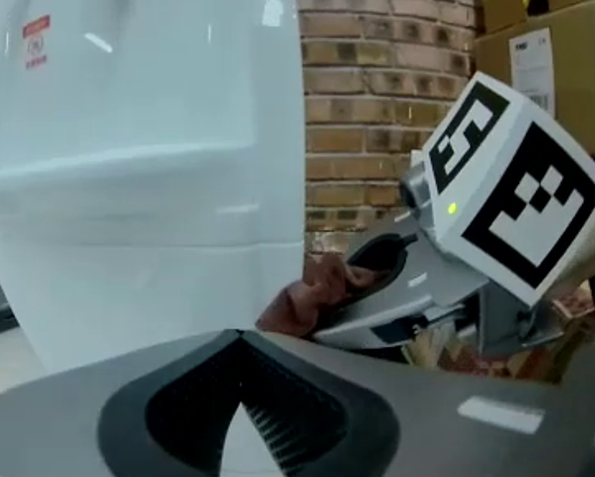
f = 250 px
**Give me the depth of the spot at pixel (428, 92). Measure in meters. A rough figure will do. Format: JSON**
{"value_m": 0.49}

**How far is the spot at pixel (10, 120) away from the spot at pixel (304, 37), in meters? A rough figure will do. Format: JSON**
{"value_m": 0.52}

**depth of the spot at pixel (321, 310)
Measure in meters. A rough figure will do. Format: JSON**
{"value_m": 0.17}

**Is the spot at pixel (304, 37) farther from the camera than the spot at pixel (421, 188)? Format: JSON**
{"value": true}

**What's the camera's distance to the spot at pixel (418, 119), in meters? A rough figure will do. Format: JSON**
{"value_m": 0.51}

**Check whether the distance from the camera to the spot at pixel (421, 214) exceeds 0.084m. Format: JSON**
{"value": true}

**How far would I have to move to get from the spot at pixel (421, 188) to the spot at pixel (321, 310) in a straight line, in meters? A rough figure will do. Format: JSON**
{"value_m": 0.10}

**Say the depth of the spot at pixel (10, 120). Measure in meters. A rough figure will do. Format: JSON**
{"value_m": 0.10}

